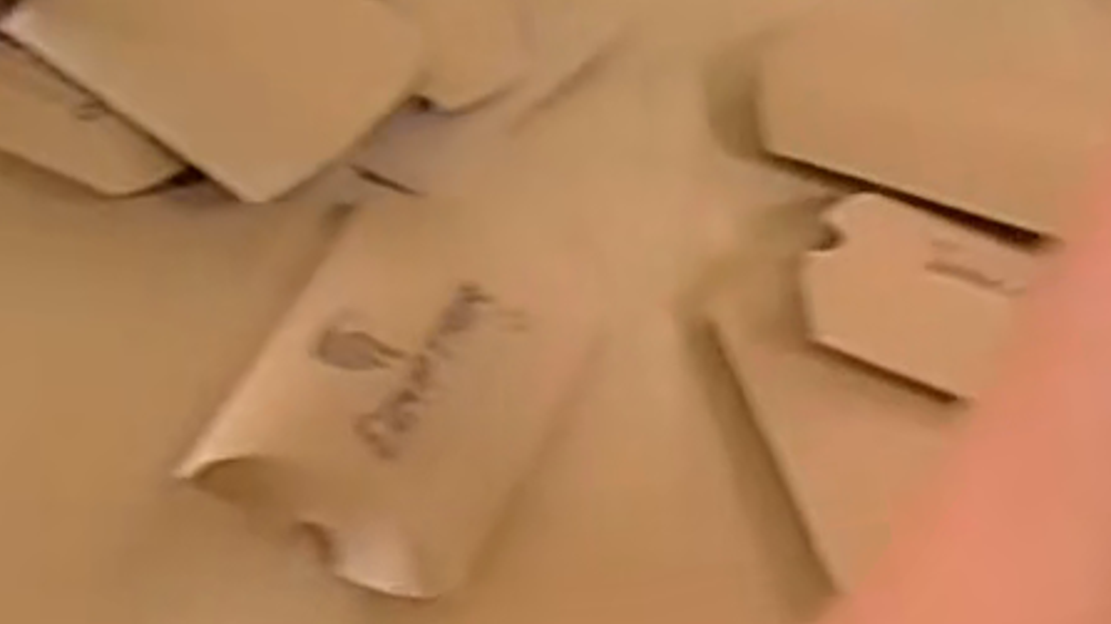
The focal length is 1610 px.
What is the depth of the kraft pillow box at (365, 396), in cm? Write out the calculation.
Endpoints: (561, 238), (346, 581)
Actual size ~ 8.0 cm
Size in the image = sqrt((561 - 346)**2 + (581 - 238)**2) = 405 px
Distance from the camera = focal length * actual size / size in the image = 1610 * 8.0 / 405 = 31.8 cm
